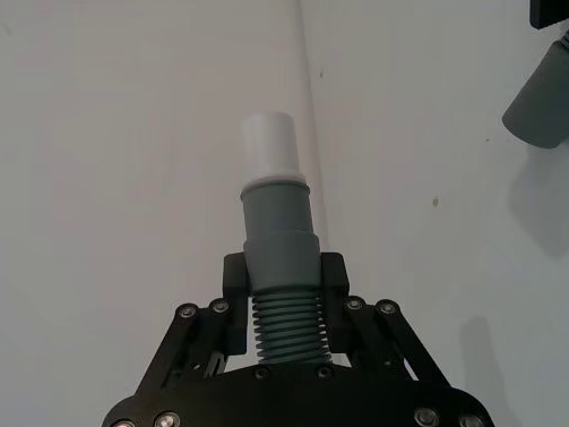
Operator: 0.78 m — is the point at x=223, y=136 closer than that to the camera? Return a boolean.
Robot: true
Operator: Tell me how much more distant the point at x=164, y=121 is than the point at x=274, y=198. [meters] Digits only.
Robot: 0.388
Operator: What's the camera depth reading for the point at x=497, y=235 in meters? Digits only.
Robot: 0.245
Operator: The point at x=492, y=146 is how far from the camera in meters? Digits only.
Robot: 0.255
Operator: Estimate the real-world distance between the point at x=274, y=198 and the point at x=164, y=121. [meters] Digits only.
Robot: 0.429
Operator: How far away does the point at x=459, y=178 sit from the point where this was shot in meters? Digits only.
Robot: 0.278
